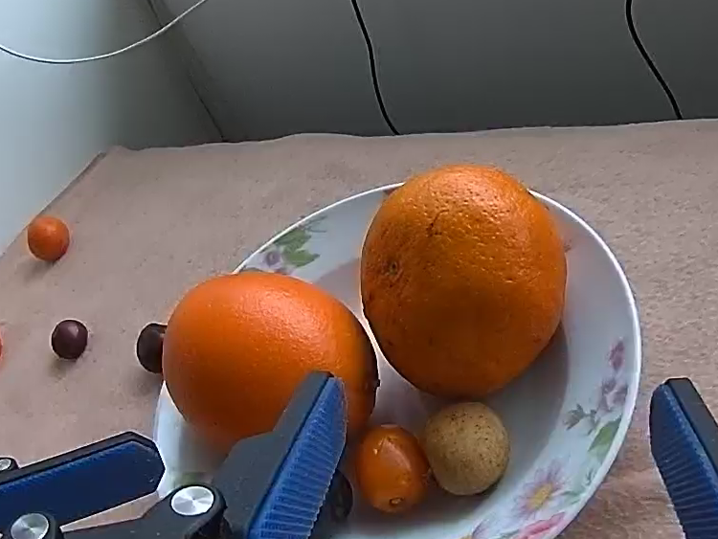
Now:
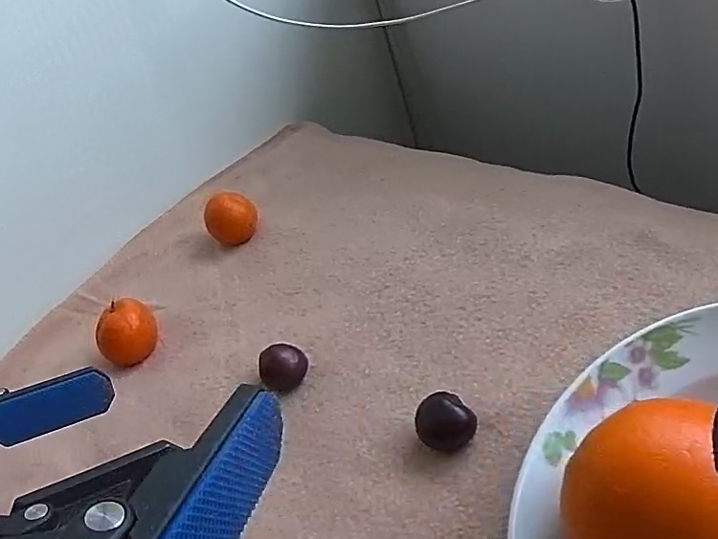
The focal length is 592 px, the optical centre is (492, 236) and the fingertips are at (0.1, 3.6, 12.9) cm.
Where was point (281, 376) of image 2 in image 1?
[69, 346]
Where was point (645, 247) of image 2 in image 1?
[335, 176]
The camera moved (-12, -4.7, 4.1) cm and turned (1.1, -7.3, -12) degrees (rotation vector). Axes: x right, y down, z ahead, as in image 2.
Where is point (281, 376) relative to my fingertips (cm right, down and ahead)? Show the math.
Match in image 1: (69, 346)
Lens distortion: too large to triangulate
Depth ≈ 26.5 cm
Right of the camera ≈ -10.1 cm
Down from the camera ≈ 6.7 cm
Offset = (right, down, depth) − fingertips = (-10.1, 6.7, 26.5) − (0.1, 3.6, 12.9) = (-10.2, 3.1, 13.6) cm
Is that point where the fingertips would close? no
